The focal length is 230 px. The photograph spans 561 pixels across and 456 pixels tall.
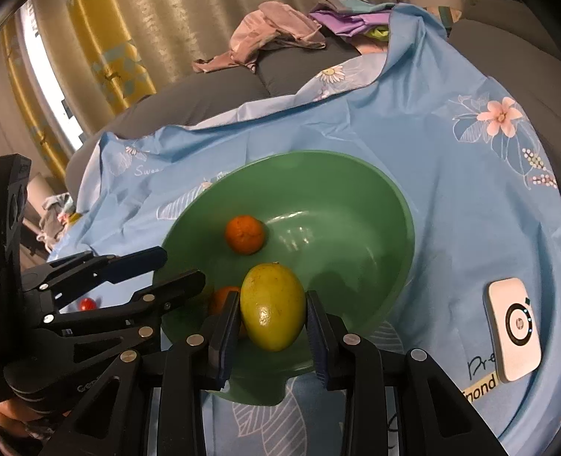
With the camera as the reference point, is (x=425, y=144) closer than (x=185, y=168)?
Yes

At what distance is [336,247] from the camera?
0.723 ft

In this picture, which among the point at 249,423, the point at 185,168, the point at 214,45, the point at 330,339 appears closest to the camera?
the point at 330,339

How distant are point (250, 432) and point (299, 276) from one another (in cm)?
14.9

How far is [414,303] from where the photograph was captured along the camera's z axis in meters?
0.161

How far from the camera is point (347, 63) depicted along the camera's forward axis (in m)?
0.413

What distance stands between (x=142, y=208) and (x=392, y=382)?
0.474 metres

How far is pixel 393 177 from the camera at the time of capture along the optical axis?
0.925 ft

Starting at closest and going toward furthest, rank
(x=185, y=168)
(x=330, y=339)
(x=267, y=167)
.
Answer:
1. (x=330, y=339)
2. (x=267, y=167)
3. (x=185, y=168)

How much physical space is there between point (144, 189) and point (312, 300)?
1.619 ft

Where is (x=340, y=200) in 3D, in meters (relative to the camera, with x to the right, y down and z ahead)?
(0.061, -0.029, 0.225)

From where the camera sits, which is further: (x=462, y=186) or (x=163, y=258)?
(x=462, y=186)

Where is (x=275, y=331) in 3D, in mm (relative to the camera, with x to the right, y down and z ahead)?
(-2, 46, 94)

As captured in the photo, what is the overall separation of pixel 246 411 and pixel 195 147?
0.571m

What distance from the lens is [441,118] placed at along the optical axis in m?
0.355

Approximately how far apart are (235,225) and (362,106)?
1.267 feet

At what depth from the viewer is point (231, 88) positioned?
50.3cm

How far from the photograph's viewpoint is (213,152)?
49.6cm

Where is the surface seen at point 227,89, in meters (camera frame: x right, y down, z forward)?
(-0.133, -0.362, 0.503)

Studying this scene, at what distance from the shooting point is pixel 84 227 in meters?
0.441

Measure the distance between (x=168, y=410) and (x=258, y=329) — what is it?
58 millimetres

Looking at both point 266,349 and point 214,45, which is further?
point 214,45

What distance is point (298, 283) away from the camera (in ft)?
0.364
